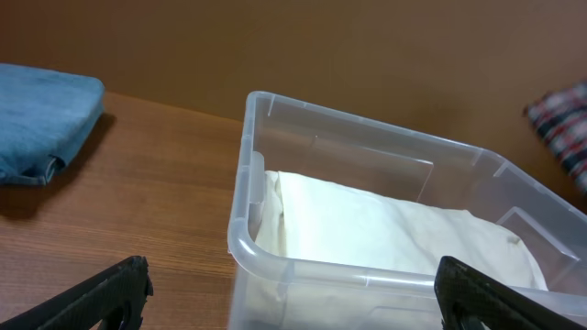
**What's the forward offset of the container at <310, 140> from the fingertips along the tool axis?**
30.6 centimeters

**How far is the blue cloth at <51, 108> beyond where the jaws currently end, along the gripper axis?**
28.9 centimeters

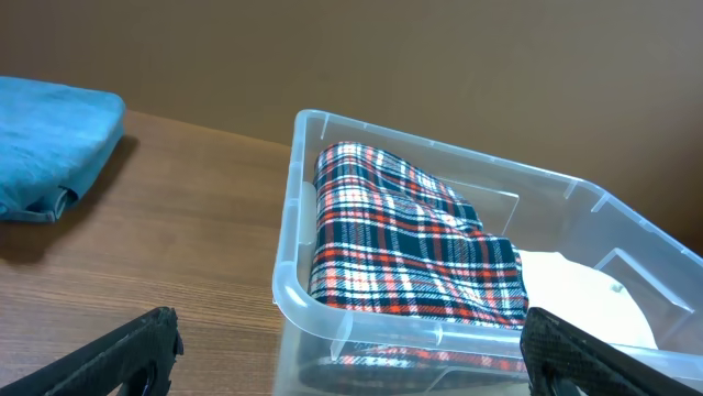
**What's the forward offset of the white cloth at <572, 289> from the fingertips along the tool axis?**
20.4 centimeters

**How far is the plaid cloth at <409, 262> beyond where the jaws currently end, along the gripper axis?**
13.1 centimeters

